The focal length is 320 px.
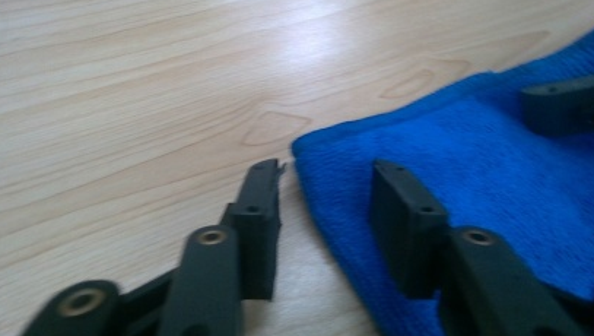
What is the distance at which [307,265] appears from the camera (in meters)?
0.104

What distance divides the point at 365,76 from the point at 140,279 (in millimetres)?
128

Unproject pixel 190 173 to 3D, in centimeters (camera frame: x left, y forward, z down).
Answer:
(3.9, 11.7, 0.2)

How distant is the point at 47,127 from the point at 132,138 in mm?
32

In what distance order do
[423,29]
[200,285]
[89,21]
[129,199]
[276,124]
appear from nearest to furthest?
[200,285]
[129,199]
[276,124]
[89,21]
[423,29]

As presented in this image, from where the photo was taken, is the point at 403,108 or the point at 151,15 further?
the point at 151,15

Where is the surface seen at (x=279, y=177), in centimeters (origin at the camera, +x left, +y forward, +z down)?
(0.5, 9.5, 0.3)

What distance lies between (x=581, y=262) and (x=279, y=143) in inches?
4.15

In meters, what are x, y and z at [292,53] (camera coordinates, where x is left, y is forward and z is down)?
(0.002, 0.158, -0.057)

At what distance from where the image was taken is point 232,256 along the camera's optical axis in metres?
0.061

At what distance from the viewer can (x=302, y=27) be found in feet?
0.560

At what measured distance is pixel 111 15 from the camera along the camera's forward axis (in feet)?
0.523

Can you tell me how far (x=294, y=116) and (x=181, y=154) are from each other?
49mm

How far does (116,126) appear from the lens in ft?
0.407

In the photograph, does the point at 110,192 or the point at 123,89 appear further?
the point at 123,89

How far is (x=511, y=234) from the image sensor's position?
99 mm

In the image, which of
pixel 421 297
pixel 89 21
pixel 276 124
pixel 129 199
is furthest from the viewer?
pixel 89 21

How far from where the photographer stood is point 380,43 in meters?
0.170

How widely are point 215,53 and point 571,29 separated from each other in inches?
8.61

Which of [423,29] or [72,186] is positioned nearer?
[72,186]

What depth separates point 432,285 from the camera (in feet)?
0.245

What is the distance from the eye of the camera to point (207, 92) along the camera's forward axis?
138 millimetres
